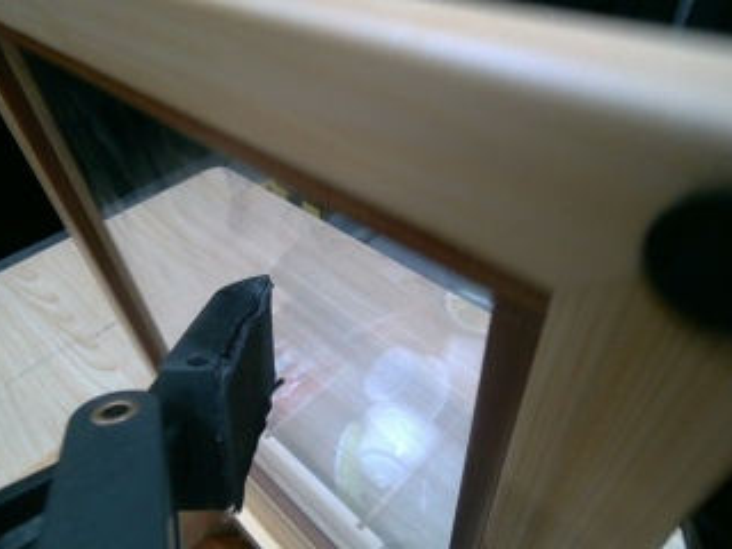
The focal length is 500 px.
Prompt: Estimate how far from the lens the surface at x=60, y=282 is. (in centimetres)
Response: 47.5 centimetres

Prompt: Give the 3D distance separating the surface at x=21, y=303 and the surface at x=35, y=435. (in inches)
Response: 6.3 inches

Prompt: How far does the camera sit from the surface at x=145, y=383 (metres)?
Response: 0.380 metres

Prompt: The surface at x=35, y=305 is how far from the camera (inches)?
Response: 17.8 inches

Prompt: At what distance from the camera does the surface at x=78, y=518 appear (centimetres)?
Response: 5.2 centimetres

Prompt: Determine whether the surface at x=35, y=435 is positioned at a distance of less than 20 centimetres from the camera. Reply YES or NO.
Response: NO

